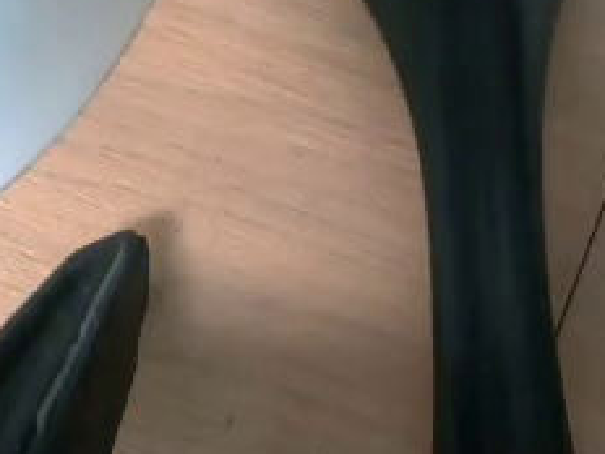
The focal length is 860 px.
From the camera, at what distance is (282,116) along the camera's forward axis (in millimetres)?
151

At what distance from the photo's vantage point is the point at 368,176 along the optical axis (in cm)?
14.6

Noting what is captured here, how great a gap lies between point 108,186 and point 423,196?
5.3 cm

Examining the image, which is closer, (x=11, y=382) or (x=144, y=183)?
(x=11, y=382)

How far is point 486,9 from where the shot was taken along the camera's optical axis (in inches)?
5.28

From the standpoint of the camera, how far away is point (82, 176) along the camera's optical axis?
15.1cm

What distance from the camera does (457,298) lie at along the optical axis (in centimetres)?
12.5

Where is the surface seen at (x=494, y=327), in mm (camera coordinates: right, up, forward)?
(28, -15, 123)

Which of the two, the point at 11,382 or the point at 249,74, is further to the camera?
the point at 249,74

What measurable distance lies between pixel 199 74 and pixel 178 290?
0.132ft

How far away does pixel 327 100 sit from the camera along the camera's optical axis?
15.2 centimetres

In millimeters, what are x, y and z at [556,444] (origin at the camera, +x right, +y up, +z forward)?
(37, -31, 117)

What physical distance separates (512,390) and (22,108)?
0.089 meters

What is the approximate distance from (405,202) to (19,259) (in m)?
0.064

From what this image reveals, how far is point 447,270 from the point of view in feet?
0.418

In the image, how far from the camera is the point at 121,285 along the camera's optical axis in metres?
0.117

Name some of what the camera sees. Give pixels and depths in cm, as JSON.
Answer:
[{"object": "black utensil handle", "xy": [496, 442], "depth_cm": 11.6}]
